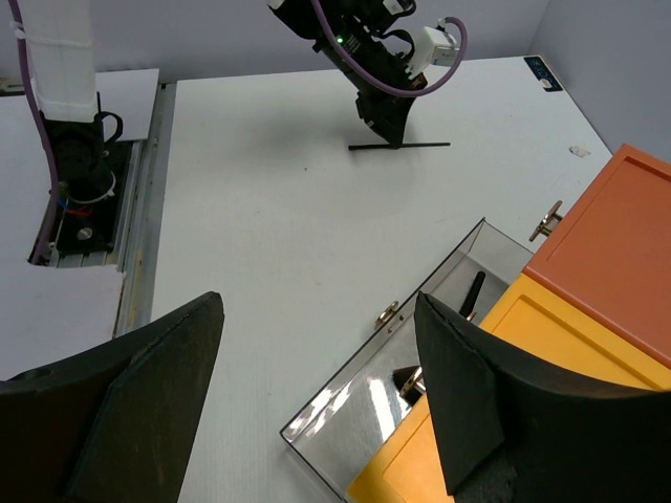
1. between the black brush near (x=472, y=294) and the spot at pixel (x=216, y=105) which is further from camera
the spot at pixel (x=216, y=105)
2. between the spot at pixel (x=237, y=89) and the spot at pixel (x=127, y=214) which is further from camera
the spot at pixel (x=237, y=89)
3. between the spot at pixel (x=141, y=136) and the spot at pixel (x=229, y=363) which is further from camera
the spot at pixel (x=141, y=136)
